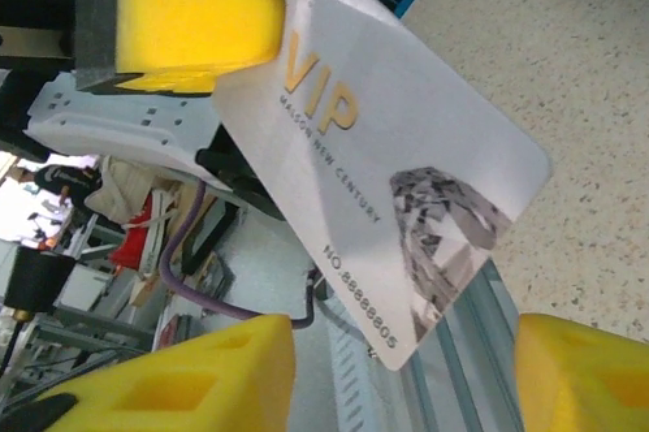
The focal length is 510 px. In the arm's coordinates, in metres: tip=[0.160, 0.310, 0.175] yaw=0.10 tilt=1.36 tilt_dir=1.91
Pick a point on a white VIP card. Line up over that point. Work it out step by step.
White VIP card: pixel (383, 160)
Spot straight below the gripper: (403, 340)
Gap right in the image ~ 0.017 m, ignoring height (the point only appears left of the landing spot because of the viewpoint)
Gap up in the image ~ 0.021 m
Image right, in the arm's axes = (cos(yaw), sin(yaw)) = (cos(0.10), sin(0.10)) = (0.995, 0.100)
Image up, in the arm's axes = (-sin(yaw), cos(yaw)) = (-0.100, 0.995)
Move = gap right * image right + gap up * image up = 0.017 * (0.995, 0.100) + 0.021 * (-0.100, 0.995) = (0.015, 0.023) m
Target = tip + move = (0.160, 0.310) + (0.015, 0.023) = (0.175, 0.333) m
Distance to move = sqrt(0.015**2 + 0.023**2) = 0.027 m
Already lined up (within 0.02 m)? 0.027 >= 0.02, so no
